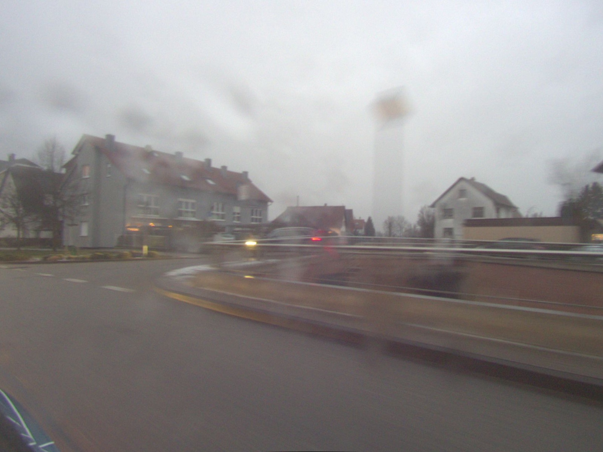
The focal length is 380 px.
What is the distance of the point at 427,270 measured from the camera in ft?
16.9

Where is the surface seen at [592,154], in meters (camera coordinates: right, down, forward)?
(11.75, -2.79, 14.77)

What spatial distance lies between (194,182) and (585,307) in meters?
37.5

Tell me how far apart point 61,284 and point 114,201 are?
28.4 m

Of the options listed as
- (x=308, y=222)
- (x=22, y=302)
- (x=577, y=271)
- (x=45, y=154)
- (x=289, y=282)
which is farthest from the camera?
(x=308, y=222)

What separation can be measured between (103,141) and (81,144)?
191 cm

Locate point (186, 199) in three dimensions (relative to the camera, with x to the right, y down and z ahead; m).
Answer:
(-12.42, -2.78, 41.15)

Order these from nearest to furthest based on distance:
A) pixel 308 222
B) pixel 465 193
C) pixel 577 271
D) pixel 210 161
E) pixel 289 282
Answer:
pixel 577 271
pixel 289 282
pixel 210 161
pixel 465 193
pixel 308 222

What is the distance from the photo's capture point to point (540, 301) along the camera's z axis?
1413cm

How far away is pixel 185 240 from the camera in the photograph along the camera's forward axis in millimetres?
28730

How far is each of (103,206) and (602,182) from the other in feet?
127

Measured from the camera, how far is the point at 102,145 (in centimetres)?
3811

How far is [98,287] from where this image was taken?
9.73 metres

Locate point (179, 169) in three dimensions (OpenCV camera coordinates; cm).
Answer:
(-1395, -635, 4378)

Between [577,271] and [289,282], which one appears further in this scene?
[289,282]

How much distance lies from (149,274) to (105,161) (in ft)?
97.6

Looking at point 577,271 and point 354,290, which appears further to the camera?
point 354,290

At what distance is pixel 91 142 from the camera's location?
1484 inches

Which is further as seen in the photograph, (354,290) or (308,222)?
(308,222)

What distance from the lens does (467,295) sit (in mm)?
16583

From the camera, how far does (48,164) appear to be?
28799 millimetres

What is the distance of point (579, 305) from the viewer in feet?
42.7

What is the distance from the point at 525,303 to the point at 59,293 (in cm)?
1553
